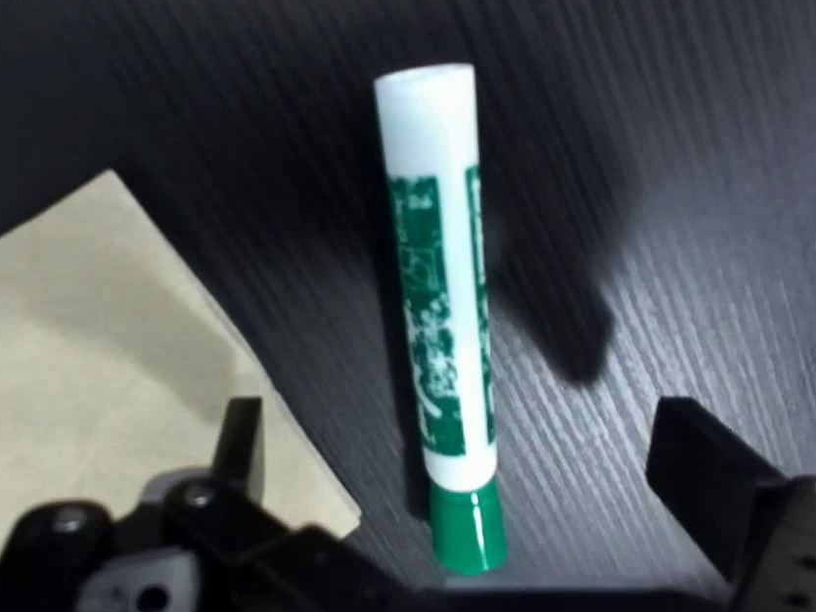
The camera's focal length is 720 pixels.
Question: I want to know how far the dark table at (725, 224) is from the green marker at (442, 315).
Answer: Approx. 7.0 cm

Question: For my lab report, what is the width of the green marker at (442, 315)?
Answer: Approx. 1.7 cm

